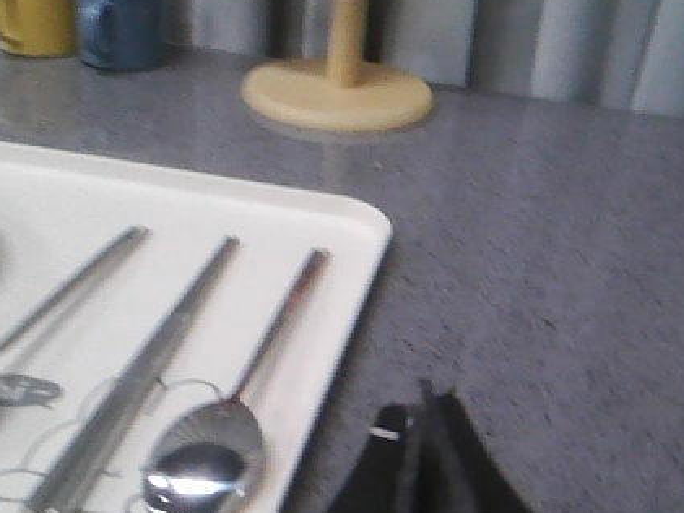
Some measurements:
The distance from the camera to pixel (249, 159) comes out to 514mm.
Of pixel (264, 33) and pixel (200, 388), the more distant from the viewpoint is pixel (264, 33).
Relative to the camera, pixel (496, 44) sits at a depth of 685mm.
The straight-line distance between pixel (200, 388) and pixel (454, 88) is 436mm.
The vector from pixel (264, 33) to pixel (249, 159) has a length of 253mm.
In the comparison between pixel (215, 117) and pixel (38, 184), the closer to the camera is pixel (38, 184).
